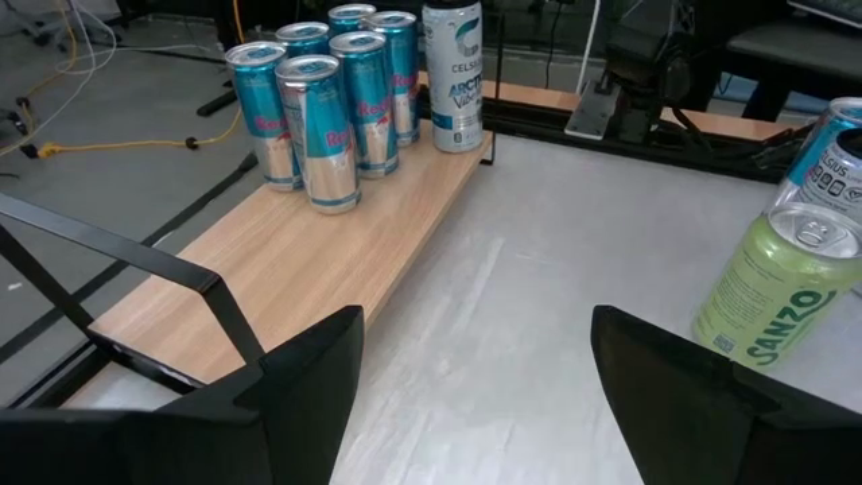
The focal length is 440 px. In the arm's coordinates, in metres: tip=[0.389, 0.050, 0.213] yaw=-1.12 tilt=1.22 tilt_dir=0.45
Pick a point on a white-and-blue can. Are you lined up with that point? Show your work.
White-and-blue can: at (252, 58)
Going straight down, the gripper lands: below the picture
Error right in the picture ≈ -0.164 m
Error up in the picture ≈ 0.307 m
Picture right, in the arm's axes = (cos(yaw), sin(yaw)) = (cos(-1.12), sin(-1.12)) = (0.436, -0.900)
Picture up, in the arm's axes = (-sin(yaw), cos(yaw)) = (0.900, 0.436)
Move = error right × picture right + error up × picture up = -0.164 × (0.436, -0.900) + 0.307 × (0.900, 0.436) = (0.205, 0.281) m
Target = tip + move = (0.389, 0.050) + (0.205, 0.281) = (0.594, 0.331) m
Distance to move = √(0.205² + 0.281²) = 0.348 m
Lined up (within 0.02 m)? 0.348 ≥ 0.02, so no
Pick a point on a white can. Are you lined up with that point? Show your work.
White can: at (453, 119)
Going straight down, the gripper lands: below the picture
Error right in the picture ≈ 0.008 m
Error up in the picture ≈ 0.370 m
Picture right, in the arm's axes = (cos(yaw), sin(yaw)) = (cos(-1.12), sin(-1.12)) = (0.436, -0.900)
Picture up, in the arm's axes = (-sin(yaw), cos(yaw)) = (0.900, 0.436)
Move = error right × picture right + error up × picture up = 0.008 × (0.436, -0.900) + 0.370 × (0.900, 0.436) = (0.336, 0.154) m
Target = tip + move = (0.389, 0.050) + (0.336, 0.154) = (0.725, 0.204) m
Distance to move = √(0.336² + 0.154²) = 0.370 m
Lined up (within 0.02 m)? 0.370 ≥ 0.02, so no
